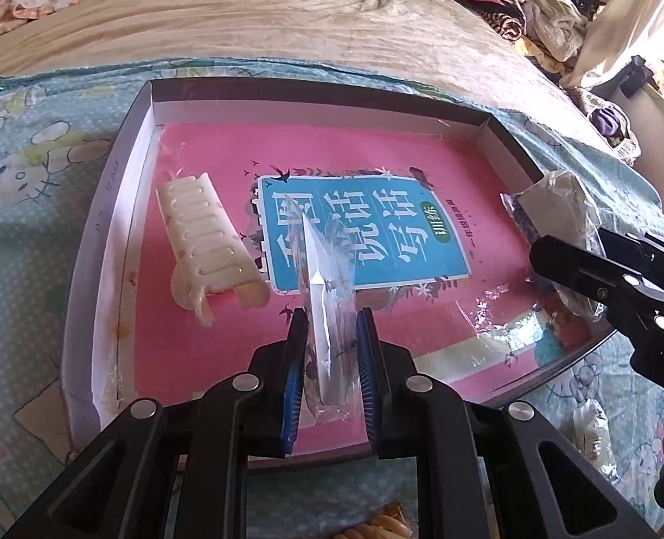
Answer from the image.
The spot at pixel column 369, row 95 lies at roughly 23.4 cm from the camera.
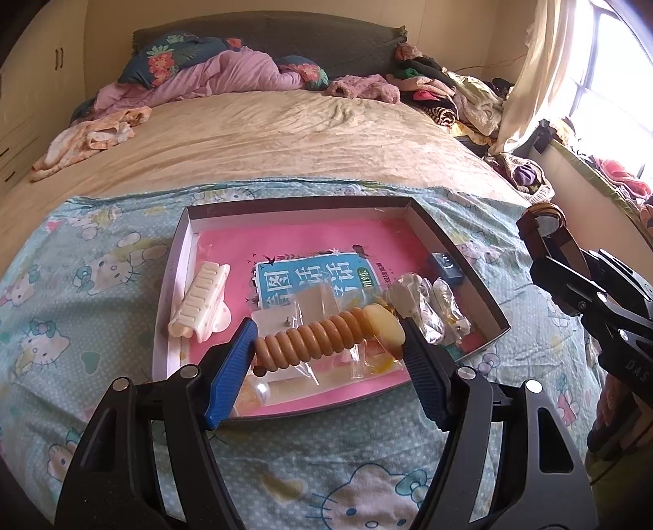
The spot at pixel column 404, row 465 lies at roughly 13.9 cm from the camera.
